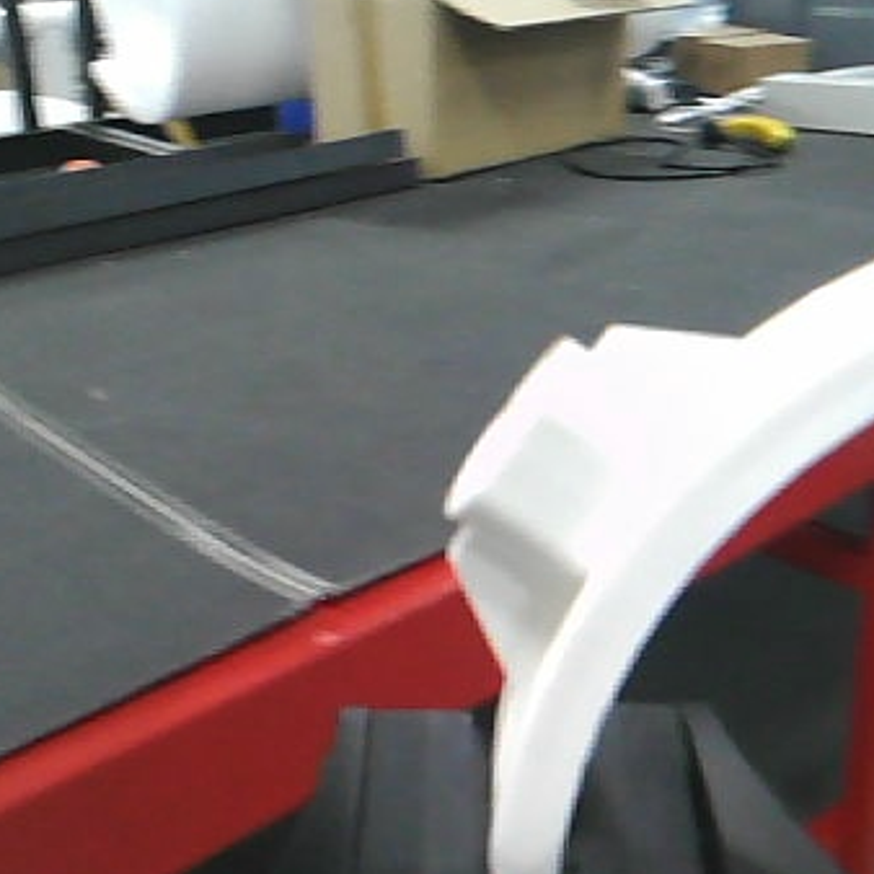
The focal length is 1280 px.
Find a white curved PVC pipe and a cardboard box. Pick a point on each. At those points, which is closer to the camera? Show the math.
White curved PVC pipe: pixel (639, 443), depth ~ 10.2 cm
Cardboard box: pixel (756, 55), depth ~ 267.7 cm
Compare the depths: 10.2 < 267.7
Closer to the camera: white curved PVC pipe
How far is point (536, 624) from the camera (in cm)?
10.6
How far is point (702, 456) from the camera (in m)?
0.095
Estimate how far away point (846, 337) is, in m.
0.096
